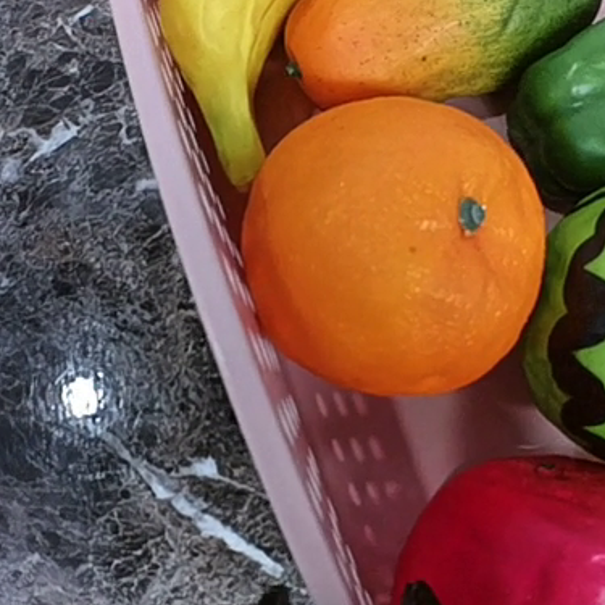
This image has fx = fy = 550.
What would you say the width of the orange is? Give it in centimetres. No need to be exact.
roughly 7 centimeters
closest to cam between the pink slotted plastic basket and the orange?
the orange
